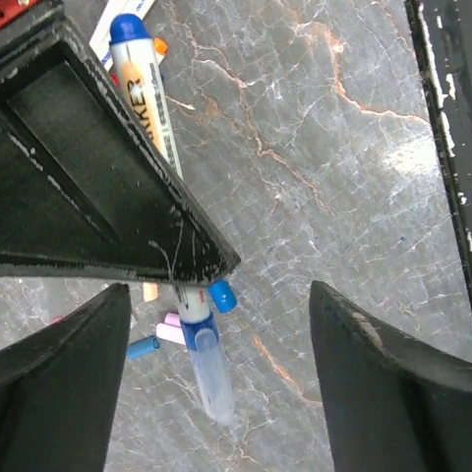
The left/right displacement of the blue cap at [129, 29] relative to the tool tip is 1 in left.
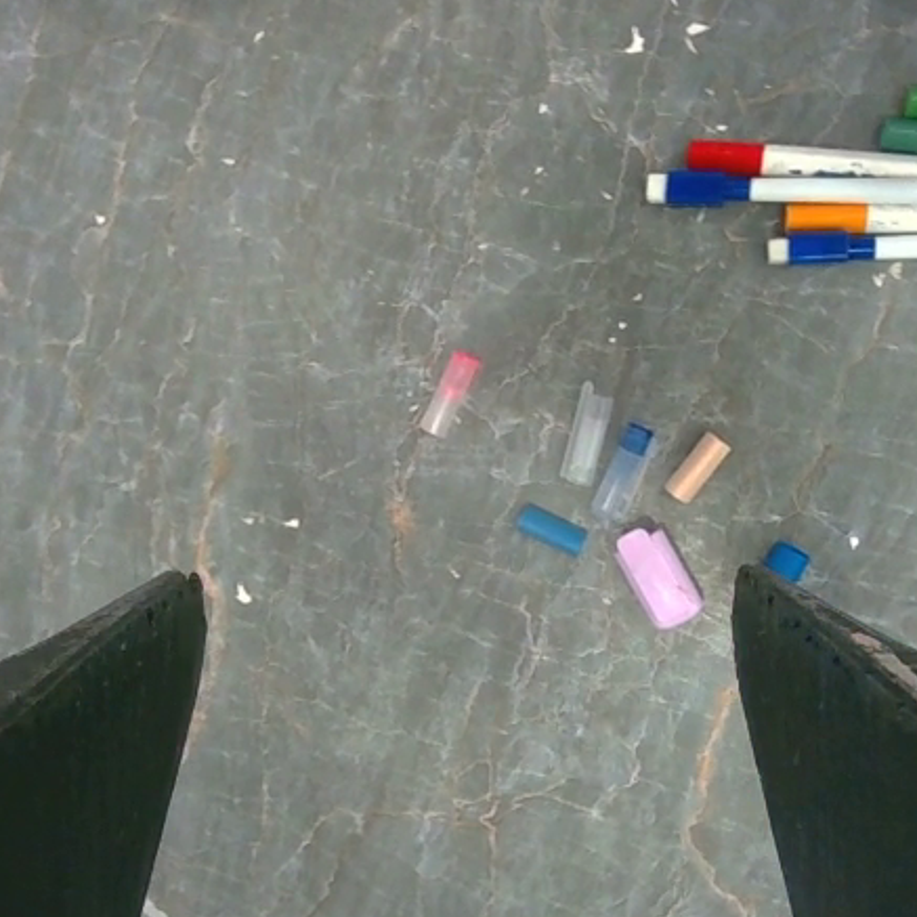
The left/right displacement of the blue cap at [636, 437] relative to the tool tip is 3 in right.
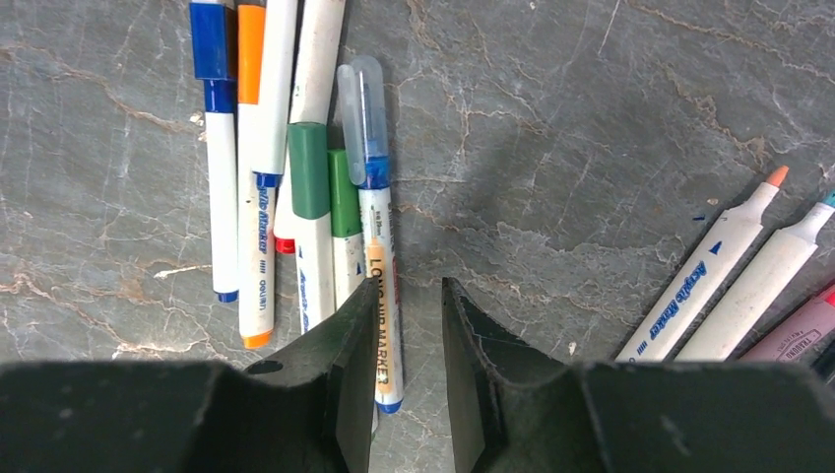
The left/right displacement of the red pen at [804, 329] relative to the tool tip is 6 in right.
